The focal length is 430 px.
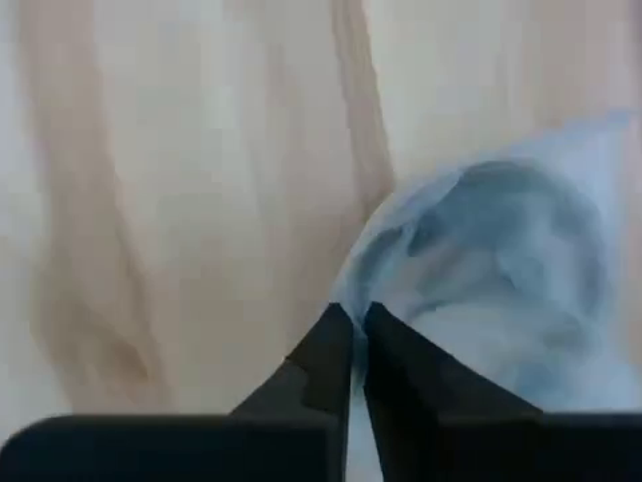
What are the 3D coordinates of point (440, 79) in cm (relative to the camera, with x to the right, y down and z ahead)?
(3.8, -5.1, 13.8)

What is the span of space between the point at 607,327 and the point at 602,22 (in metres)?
0.101

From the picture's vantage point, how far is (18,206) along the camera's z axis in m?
0.126

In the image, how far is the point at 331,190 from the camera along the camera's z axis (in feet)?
0.445

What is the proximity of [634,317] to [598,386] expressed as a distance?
27mm

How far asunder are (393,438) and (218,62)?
0.113 metres

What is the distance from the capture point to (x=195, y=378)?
134 mm

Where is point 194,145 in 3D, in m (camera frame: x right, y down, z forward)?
(-0.039, -0.029, 0.130)

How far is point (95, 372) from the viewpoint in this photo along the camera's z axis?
13.0cm

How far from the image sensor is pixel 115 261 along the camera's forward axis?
0.424ft

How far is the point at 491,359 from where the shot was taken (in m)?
0.140

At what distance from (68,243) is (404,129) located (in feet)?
0.357

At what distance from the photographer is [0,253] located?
0.126 m

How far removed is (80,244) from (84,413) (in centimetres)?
5.2

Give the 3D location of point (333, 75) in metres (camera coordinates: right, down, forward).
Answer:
(0.004, -0.051, 0.134)

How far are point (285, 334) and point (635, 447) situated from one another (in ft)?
0.354

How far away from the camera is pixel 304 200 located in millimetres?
135

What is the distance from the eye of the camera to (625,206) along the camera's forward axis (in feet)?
0.481
